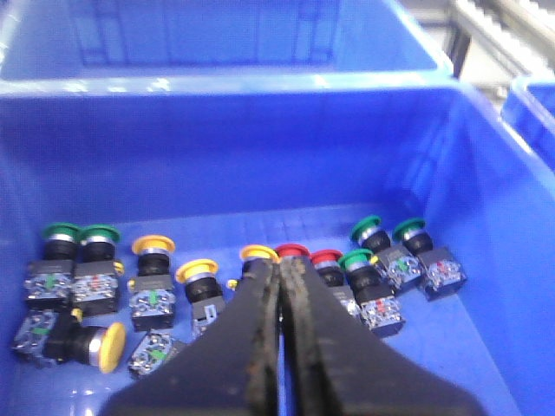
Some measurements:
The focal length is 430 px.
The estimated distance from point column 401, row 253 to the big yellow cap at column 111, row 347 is 266 millimetres.
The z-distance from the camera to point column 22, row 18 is 408 millimetres.
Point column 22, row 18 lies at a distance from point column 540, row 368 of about 541 millimetres.
